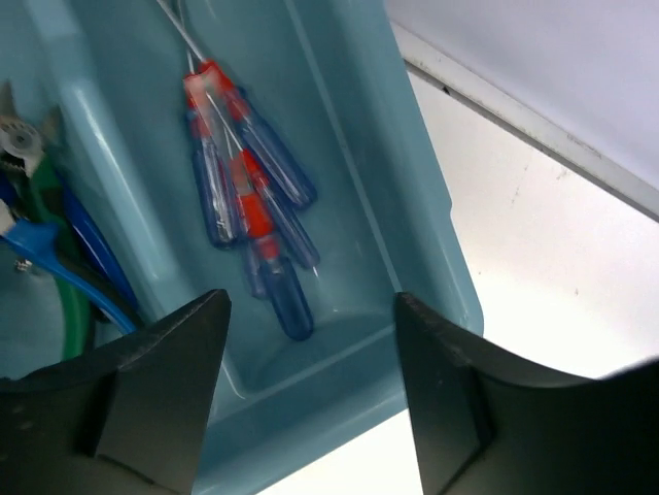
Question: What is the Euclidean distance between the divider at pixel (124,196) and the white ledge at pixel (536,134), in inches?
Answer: Best guess: 12.0 in.

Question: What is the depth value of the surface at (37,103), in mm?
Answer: Somewhere near 212 mm.

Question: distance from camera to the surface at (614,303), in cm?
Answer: Close to 34.4 cm.

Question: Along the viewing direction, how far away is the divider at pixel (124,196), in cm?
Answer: I'd estimate 17.0 cm.

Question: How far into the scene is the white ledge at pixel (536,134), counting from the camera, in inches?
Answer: Approximately 12.6 in.

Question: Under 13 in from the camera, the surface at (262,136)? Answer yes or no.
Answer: yes

